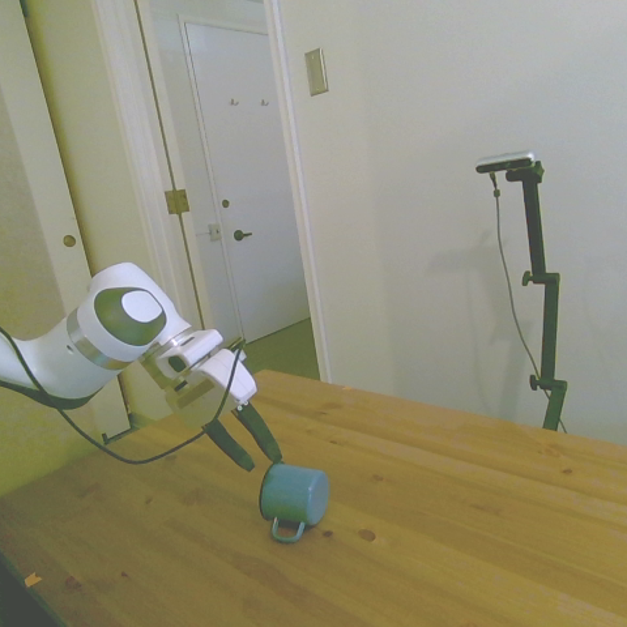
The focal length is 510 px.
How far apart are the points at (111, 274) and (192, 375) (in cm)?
17.4
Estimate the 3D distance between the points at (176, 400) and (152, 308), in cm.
18.9
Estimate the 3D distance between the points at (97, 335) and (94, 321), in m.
0.02
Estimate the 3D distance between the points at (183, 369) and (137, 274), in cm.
15.1
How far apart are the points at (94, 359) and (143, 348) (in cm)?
5.6
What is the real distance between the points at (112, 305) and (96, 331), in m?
0.04
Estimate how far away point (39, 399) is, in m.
0.63
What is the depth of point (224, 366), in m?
0.68
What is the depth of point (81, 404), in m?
0.67
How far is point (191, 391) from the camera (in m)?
0.74
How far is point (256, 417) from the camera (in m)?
0.72
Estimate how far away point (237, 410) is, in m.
0.70
